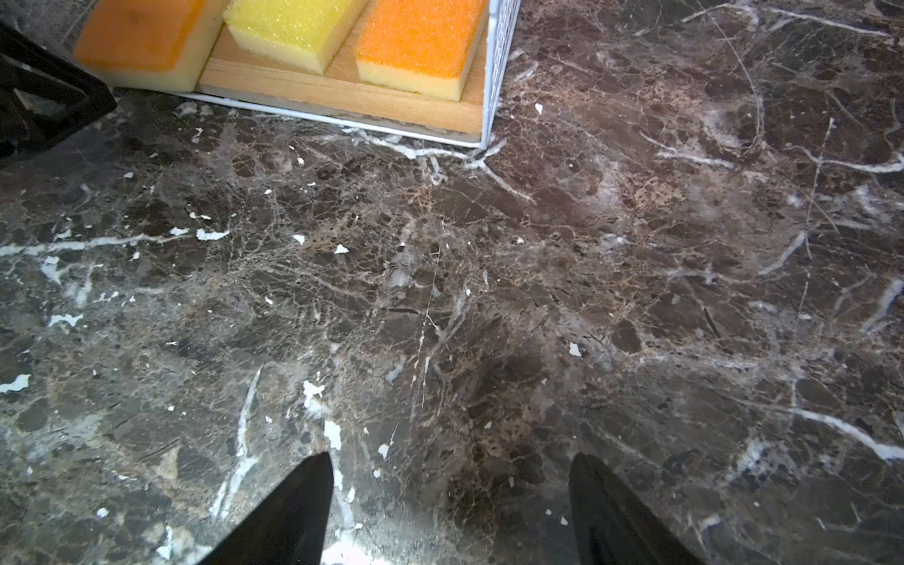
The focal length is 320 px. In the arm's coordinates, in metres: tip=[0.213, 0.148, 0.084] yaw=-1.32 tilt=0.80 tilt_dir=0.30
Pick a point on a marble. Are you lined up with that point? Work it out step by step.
Marble: pixel (488, 293)
Spot straight below the gripper: (452, 444)
Error right in the image: about 0.023 m
Error up in the image: about 0.077 m
Image right, in the arm's axes = (cos(yaw), sin(yaw)) = (cos(-1.32), sin(-1.32)) = (0.248, -0.969)
Image up, in the arm's axes = (-sin(yaw), cos(yaw)) = (0.969, 0.248)
Move = error right * image right + error up * image up = 0.023 * (0.248, -0.969) + 0.077 * (0.969, 0.248) = (0.080, -0.003) m
Target = tip + move = (0.213, 0.148) + (0.080, -0.003) = (0.293, 0.145) m
Length of the move = sqrt(0.080^2 + (-0.003)^2) = 0.080 m
Lined up (within 0.02 m)? 0.080 >= 0.02, so no
